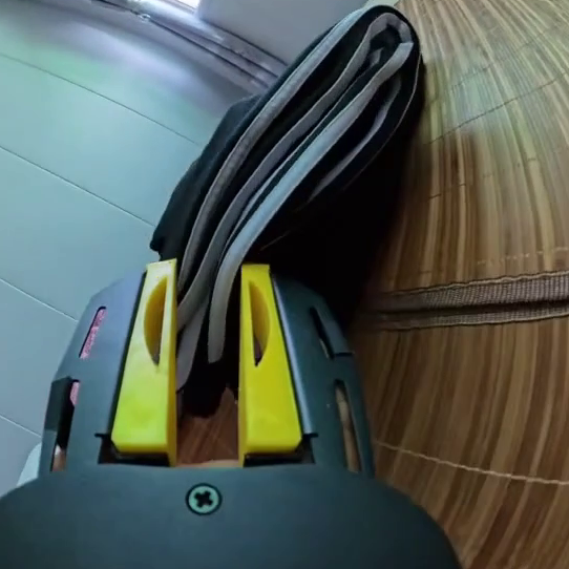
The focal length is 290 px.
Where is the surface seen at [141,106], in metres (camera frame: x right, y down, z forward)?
(-0.839, -1.134, 1.490)

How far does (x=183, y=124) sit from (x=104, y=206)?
75.5 cm

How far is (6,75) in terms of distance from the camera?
38.08 inches

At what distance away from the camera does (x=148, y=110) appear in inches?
59.76

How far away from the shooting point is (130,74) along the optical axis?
1438 mm

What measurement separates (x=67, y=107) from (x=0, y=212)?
2.487ft

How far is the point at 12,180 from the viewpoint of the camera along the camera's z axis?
1065 mm

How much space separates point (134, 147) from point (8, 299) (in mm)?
1149

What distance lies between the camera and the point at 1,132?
3.286ft

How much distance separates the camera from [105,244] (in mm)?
1380

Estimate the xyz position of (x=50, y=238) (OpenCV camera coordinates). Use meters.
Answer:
(-1.217, -0.246, 1.208)

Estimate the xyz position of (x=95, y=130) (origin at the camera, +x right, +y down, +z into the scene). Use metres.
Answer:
(-1.061, -0.922, 1.331)

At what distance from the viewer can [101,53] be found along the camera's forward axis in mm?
1311

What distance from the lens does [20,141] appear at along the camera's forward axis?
1.076 meters

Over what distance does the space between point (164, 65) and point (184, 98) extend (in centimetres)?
30.2

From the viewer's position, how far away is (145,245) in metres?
1.500

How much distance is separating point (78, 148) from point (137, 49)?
2.888ft

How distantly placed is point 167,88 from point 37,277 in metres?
1.464
